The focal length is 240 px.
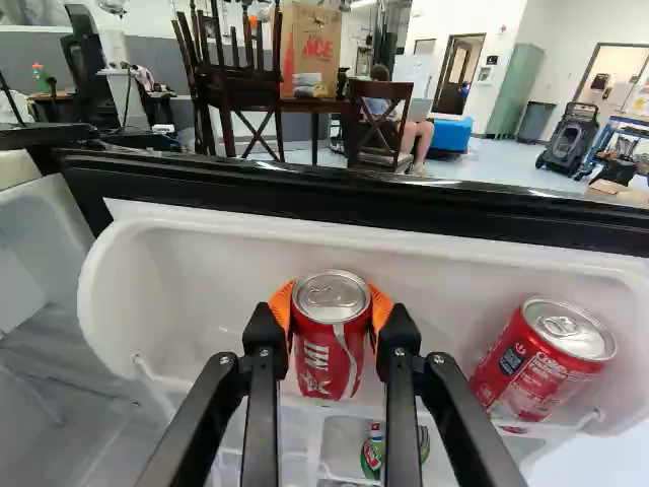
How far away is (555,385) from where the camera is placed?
0.152m

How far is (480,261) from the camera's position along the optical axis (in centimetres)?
16.0

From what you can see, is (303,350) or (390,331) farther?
(303,350)

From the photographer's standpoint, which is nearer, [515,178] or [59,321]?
[59,321]

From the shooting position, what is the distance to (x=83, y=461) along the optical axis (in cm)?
33.3

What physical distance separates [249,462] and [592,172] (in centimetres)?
527.0

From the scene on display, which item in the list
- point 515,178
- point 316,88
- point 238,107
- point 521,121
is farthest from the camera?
point 521,121

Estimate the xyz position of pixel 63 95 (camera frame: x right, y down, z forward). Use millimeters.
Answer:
(-2053, -1194, 1748)

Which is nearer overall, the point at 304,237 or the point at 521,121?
the point at 304,237

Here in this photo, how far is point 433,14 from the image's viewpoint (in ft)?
18.082

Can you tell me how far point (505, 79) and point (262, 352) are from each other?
7149 millimetres

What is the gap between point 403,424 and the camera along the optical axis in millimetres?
93

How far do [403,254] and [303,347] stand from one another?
0.314ft

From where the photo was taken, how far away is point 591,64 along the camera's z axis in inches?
171.56

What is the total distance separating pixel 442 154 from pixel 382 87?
3.073 metres

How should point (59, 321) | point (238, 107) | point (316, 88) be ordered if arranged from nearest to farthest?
point (59, 321)
point (238, 107)
point (316, 88)

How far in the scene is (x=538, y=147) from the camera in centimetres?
529.5

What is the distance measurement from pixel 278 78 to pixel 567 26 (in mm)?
6396

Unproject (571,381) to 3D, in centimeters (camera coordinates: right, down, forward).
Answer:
(14.9, 8.1, 14.7)

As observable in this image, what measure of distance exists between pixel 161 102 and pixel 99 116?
47.7 centimetres

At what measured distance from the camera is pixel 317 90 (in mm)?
2241

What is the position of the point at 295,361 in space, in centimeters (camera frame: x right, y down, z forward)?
(-3.0, 8.5, 19.1)

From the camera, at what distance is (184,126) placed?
2.517 meters
